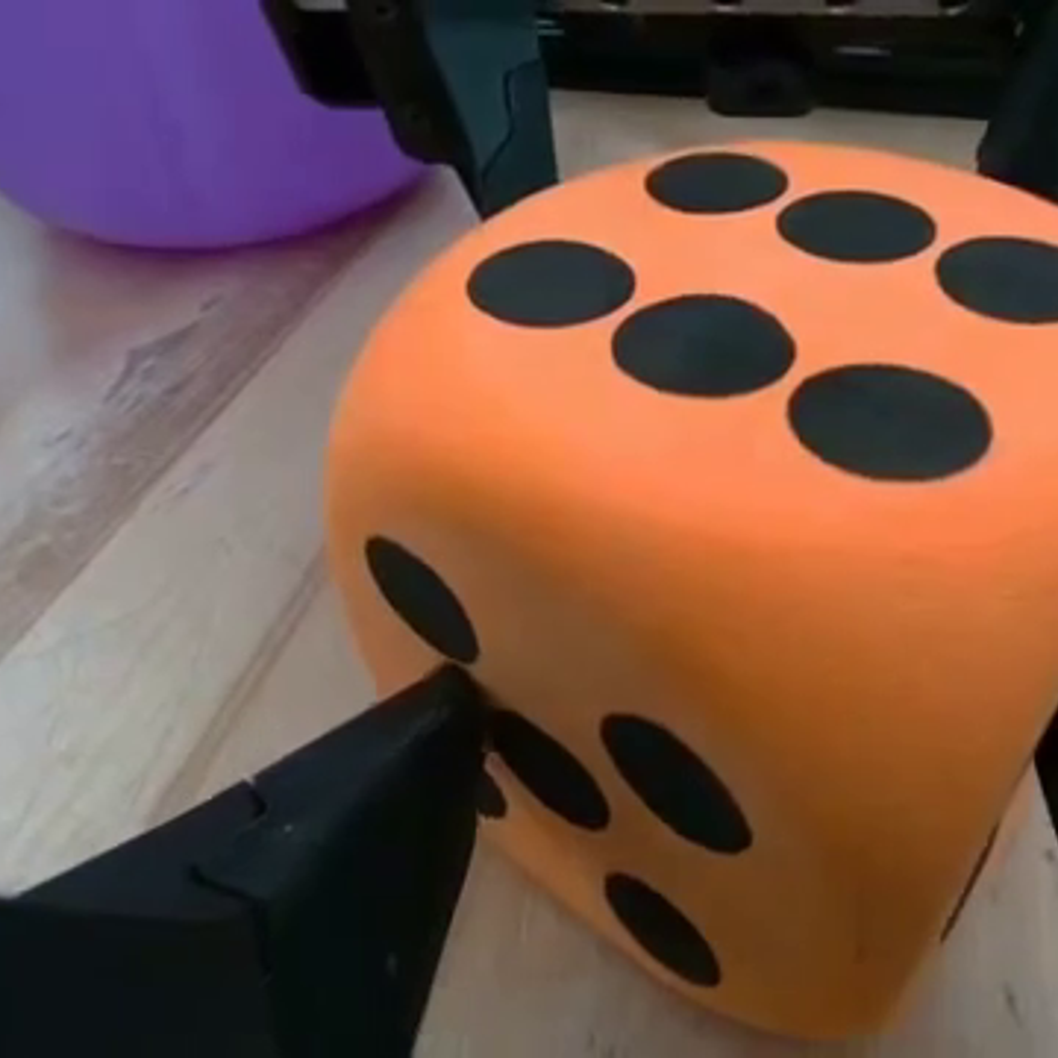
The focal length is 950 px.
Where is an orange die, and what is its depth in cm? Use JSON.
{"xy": [780, 409], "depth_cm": 7.5}
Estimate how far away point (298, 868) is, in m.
0.063
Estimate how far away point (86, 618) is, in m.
0.170
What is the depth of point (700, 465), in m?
0.071
